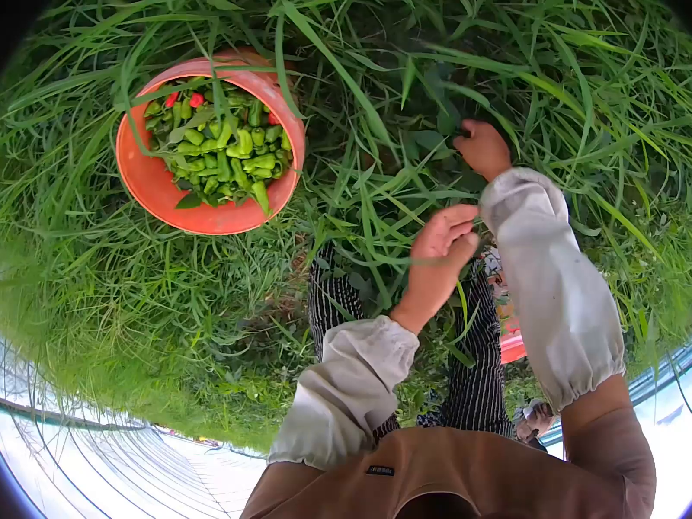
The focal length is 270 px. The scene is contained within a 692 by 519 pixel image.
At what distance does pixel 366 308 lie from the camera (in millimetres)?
575

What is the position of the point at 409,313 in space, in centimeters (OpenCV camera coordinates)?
(7.5, 6.4, 30.7)

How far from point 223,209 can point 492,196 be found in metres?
0.459

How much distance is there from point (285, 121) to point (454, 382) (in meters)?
0.587

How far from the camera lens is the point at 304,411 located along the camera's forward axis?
1.016 feet

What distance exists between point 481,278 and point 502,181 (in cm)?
42.1

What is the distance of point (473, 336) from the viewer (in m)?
0.534

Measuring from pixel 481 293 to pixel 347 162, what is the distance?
18.64 inches

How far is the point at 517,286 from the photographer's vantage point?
0.877ft

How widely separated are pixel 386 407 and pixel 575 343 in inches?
9.87

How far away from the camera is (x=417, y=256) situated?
0.299 metres

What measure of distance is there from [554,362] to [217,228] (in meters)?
0.539

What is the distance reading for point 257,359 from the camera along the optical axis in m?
1.021

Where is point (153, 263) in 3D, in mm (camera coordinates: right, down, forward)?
(-521, 6, 583)

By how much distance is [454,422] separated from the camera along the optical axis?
446 mm

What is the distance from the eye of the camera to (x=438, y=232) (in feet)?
0.959

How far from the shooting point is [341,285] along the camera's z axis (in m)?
0.532

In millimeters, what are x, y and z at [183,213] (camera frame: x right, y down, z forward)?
(-306, -88, 430)
